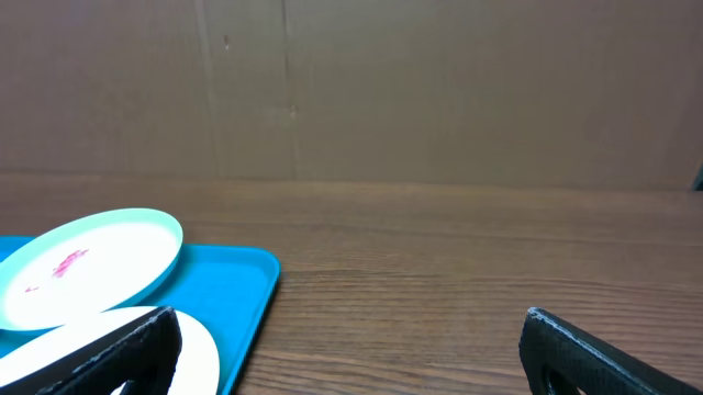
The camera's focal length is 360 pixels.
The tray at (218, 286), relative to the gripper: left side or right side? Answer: left
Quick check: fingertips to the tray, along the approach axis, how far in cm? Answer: 23.2
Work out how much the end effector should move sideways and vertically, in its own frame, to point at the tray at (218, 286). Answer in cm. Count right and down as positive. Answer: -14.1, 17.5
